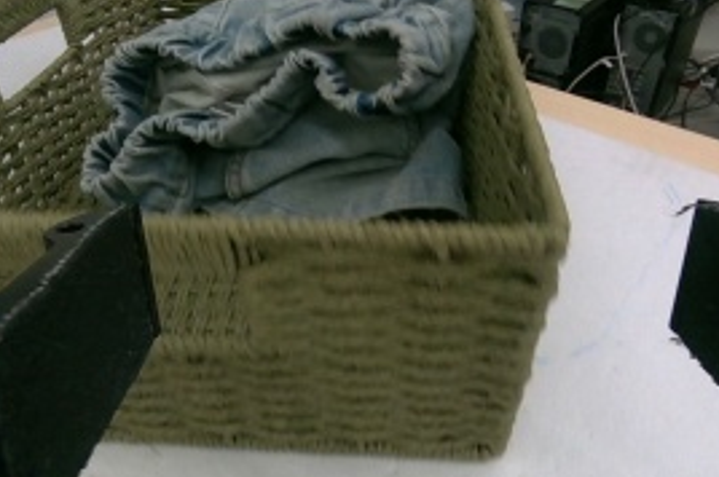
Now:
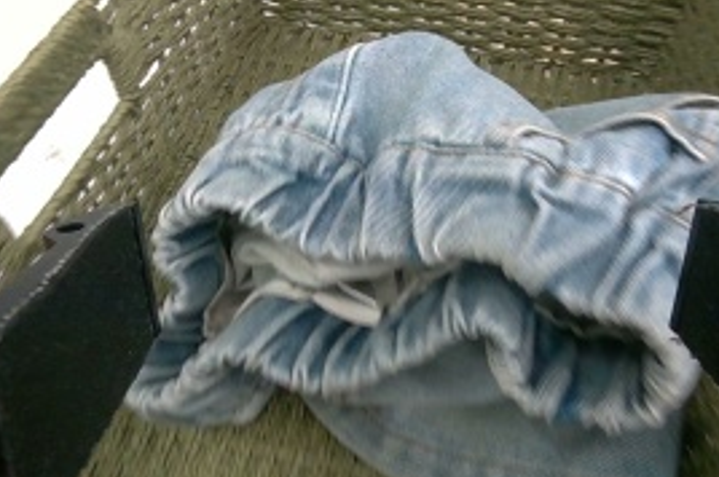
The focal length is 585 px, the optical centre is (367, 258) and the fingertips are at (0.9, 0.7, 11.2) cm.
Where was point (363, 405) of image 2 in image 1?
[254, 191]
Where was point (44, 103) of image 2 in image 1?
[22, 14]
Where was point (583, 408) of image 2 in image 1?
[371, 95]
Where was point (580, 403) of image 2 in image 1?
[370, 94]
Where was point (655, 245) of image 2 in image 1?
[401, 14]
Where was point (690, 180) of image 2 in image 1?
[424, 0]
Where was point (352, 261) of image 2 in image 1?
[232, 64]
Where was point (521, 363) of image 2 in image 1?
[334, 78]
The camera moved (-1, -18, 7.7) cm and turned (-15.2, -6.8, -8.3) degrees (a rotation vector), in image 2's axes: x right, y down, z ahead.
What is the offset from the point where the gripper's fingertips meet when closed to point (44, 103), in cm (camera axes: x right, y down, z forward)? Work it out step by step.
In image 1: (22, 14)
Lens distortion: small
With the camera's turn undone = (22, 14) rotated by (15.2, 6.8, 8.3) degrees = (114, -223)
Disparity in y = -223 - 103 = -326 px
Pixels from centre = -223 - 258 = -481 px
Depth = (focal length * move down - pixels from centre * move ahead) / disparity = (585 * (-18) - (-481) * 7.7) / (-326) = (-10530 - (-3703.7)) / (-326) = -6826.3 / (-326) = 20.9 cm
Right of the camera = (x - centre x) * depth / focal length = (44 - 367) * 20.9 / 585 = -11.5 cm
Down from the camera = (y - centre y) * depth / focal length = (103 - 258) * 20.9 / 585 = -5.5 cm
Offset = (right, down, depth) - fingertips = (-11.5, -5.5, 20.9) - (0.9, 0.7, 11.2) = (-12.4, -6.2, 9.7) cm
Between the fingers? no
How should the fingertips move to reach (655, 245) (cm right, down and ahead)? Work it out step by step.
In image 1: (401, 14)
Lens distortion: small
With the camera's turn undone = (401, 14) rotated by (15.2, 6.8, 8.3) degrees = (538, -188)
Disparity in y = -188 - 245 = -433 px
Pixels from centre = -188 - 258 = -446 px
Depth = (focal length * move down - pixels from centre * move ahead) / disparity = (585 * (-18) - (-446) * 7.7) / (-433) = (-10530 - (-3434.2)) / (-433) = -7095.8 / (-433) = 16.4 cm
Right of the camera = (x - centre x) * depth / focal length = (655 - 367) * 16.4 / 585 = 8.1 cm
Down from the camera = (y - centre y) * depth / focal length = (245 - 258) * 16.4 / 585 = -0.4 cm
Offset = (right, down, depth) - fingertips = (8.1, -0.4, 16.4) - (0.9, 0.7, 11.2) = (7.2, -1.1, 5.2) cm
Between the fingers? no
